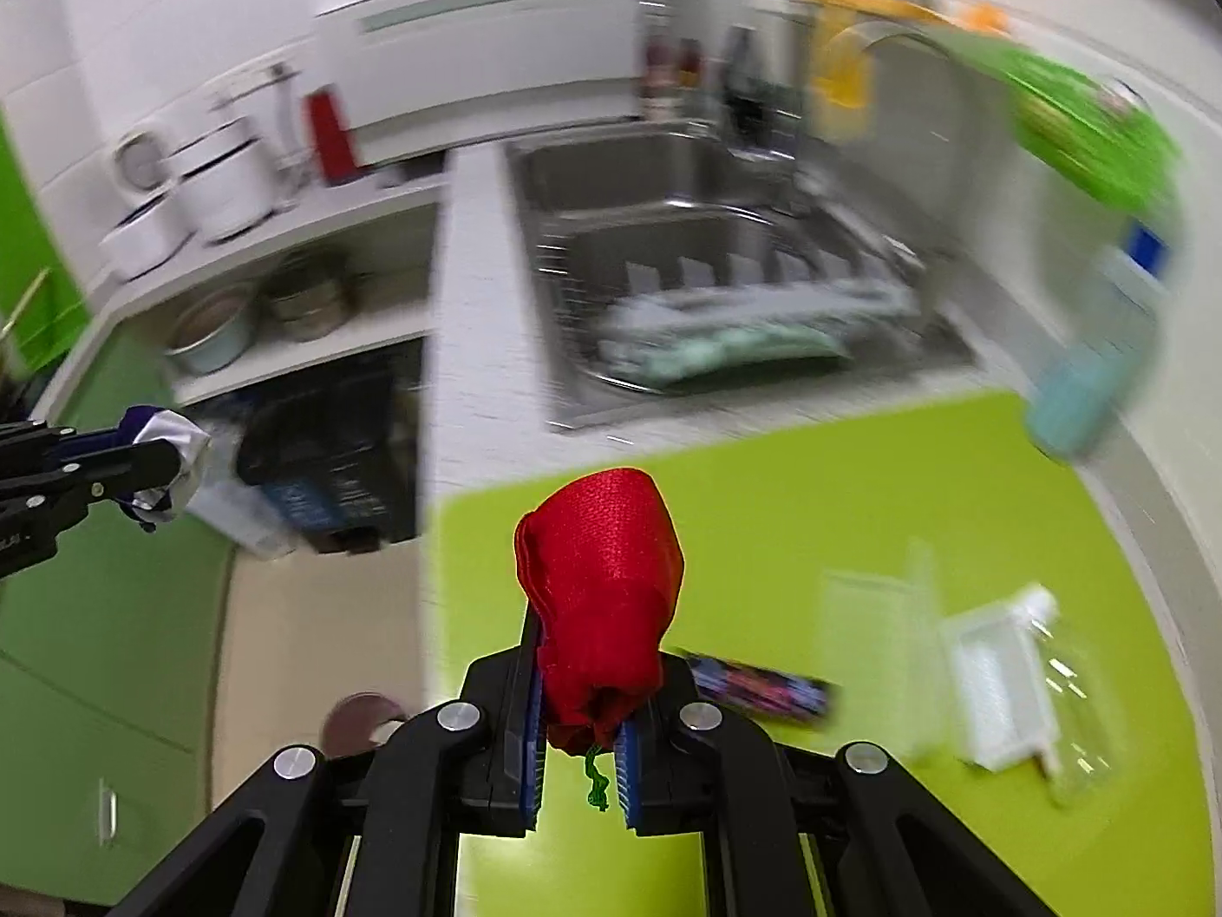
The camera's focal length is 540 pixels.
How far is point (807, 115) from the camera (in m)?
0.482
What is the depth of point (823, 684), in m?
0.230
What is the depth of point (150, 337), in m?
1.016
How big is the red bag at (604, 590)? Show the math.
Physical size ~ 3.8 cm
Edge pixels: (583, 478), (628, 715)
Apparent size = sqrt((628 - 583)**2 + (715 - 478)**2) = 241 px
